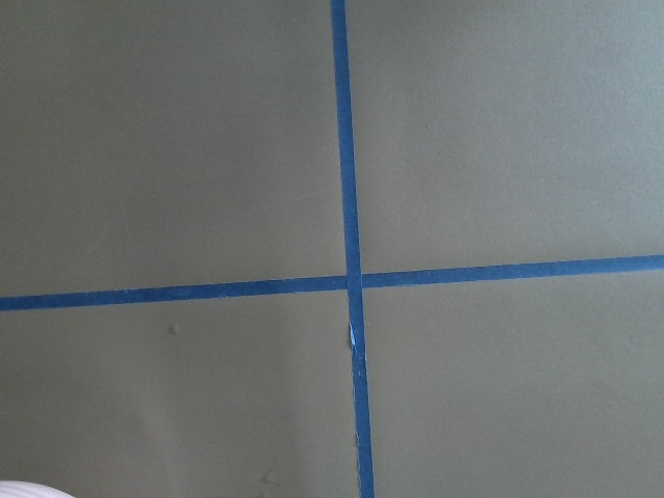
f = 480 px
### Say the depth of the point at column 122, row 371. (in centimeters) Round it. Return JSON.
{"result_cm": 34}

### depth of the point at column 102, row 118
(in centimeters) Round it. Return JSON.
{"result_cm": 34}

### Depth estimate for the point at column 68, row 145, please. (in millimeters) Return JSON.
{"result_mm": 342}

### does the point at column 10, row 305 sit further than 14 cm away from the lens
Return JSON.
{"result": true}

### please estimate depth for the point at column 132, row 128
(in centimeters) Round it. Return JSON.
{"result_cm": 34}

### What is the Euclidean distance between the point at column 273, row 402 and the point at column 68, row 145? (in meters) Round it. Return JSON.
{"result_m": 0.23}

